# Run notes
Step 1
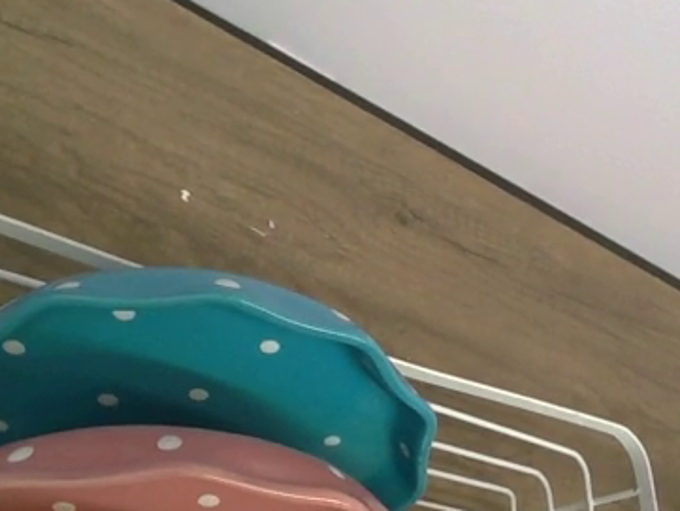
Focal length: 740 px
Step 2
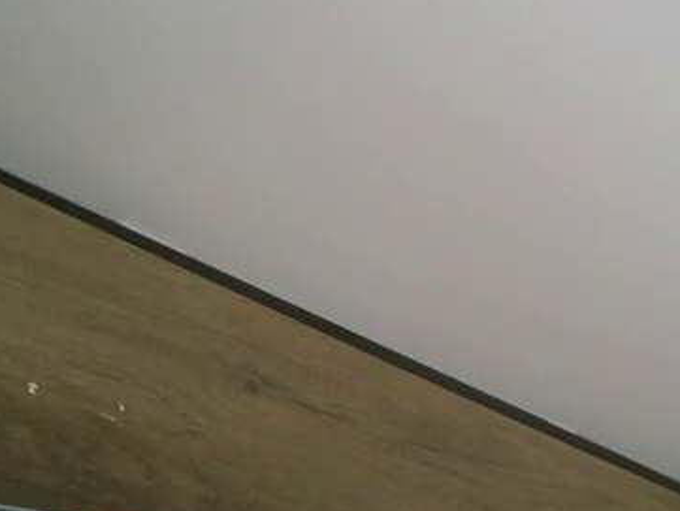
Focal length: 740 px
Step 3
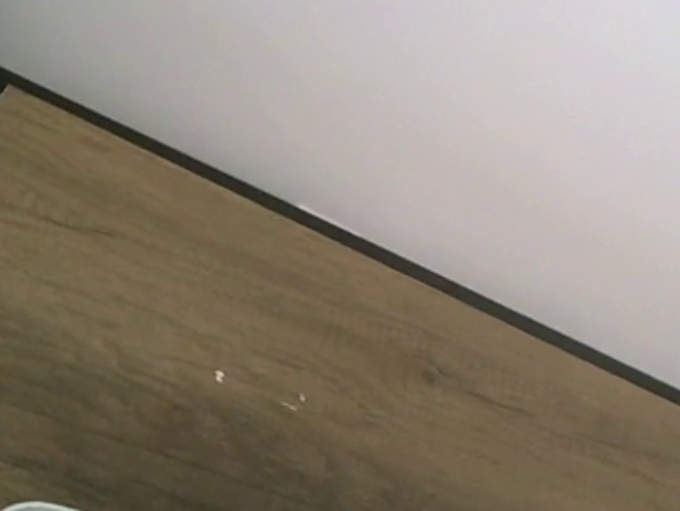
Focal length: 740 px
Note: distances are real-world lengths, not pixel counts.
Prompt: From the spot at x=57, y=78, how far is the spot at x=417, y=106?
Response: Approximately 0.276 meters.

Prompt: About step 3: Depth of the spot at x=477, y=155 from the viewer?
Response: Approximately 0.578 meters.

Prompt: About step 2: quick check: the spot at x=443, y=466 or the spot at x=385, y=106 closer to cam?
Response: The spot at x=385, y=106.

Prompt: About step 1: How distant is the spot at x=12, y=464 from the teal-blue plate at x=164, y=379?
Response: Approximately 0.068 meters.

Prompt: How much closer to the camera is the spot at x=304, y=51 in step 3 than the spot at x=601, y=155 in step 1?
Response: 0.136 meters.

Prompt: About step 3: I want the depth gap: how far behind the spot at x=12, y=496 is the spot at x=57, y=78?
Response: Approximately 0.182 meters.

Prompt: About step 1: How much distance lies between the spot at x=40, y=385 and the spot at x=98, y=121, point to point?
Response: Approximately 0.257 meters.

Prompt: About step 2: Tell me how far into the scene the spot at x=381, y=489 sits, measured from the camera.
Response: Approximately 0.620 meters.

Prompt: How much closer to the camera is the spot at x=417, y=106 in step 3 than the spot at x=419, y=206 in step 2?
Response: 0.087 meters.

